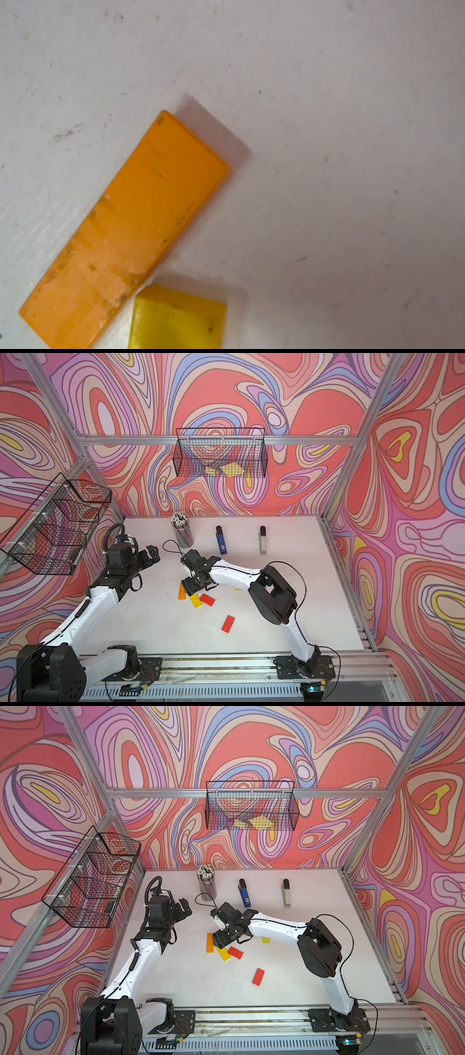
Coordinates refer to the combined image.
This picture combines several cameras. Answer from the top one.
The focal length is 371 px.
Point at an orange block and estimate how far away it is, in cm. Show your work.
Position in the image: (125, 239)
Opposite edges: (41, 337), (199, 139)
Apparent span = √((199 - 41)² + (337 - 139)²) = 253 px
Physical span ≈ 8.7 cm
Depth = focal length × physical span / apparent span = 371 × 8.7 / 253 = 12.8 cm
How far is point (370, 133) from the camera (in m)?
0.120
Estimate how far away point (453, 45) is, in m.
0.114
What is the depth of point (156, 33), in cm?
13.5
